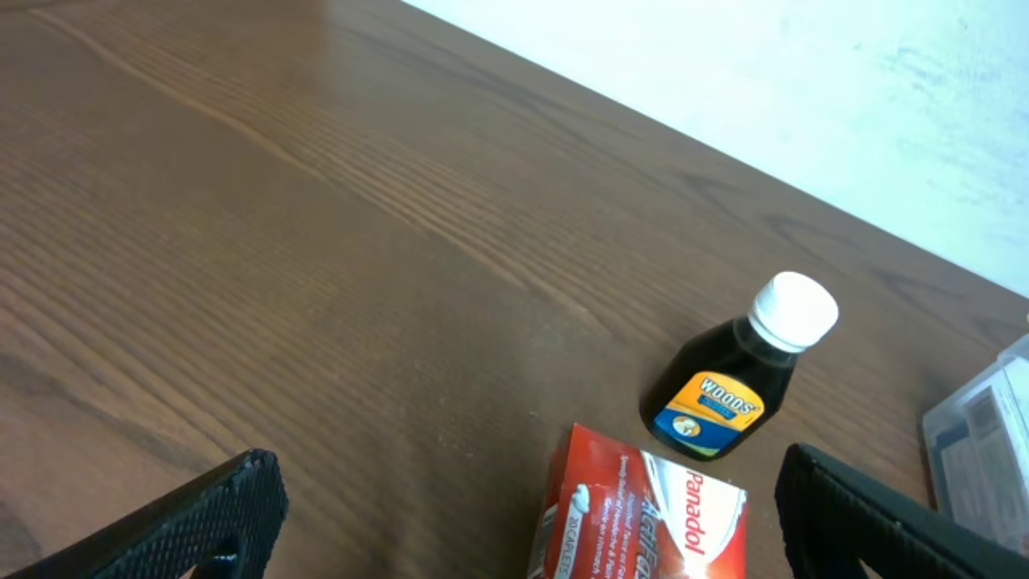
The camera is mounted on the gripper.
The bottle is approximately 5cm in width.
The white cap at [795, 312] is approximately 3cm in width.
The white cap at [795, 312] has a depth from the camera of 21cm.
